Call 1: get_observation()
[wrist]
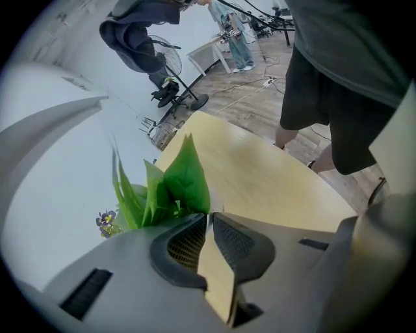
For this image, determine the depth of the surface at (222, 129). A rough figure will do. 25 cm
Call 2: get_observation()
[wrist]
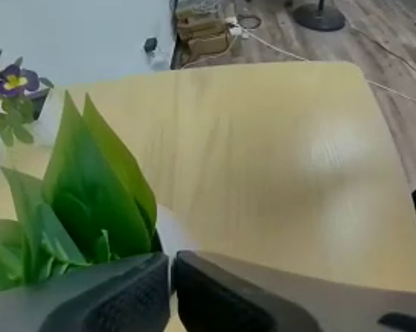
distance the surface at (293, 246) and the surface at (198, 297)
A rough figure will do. 16 cm
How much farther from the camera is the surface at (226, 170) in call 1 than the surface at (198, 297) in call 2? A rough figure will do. 12 cm
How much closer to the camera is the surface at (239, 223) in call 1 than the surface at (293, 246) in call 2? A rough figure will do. 15 cm
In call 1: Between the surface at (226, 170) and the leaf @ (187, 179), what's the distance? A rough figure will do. 12 cm
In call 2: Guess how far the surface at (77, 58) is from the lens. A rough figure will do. 51 cm
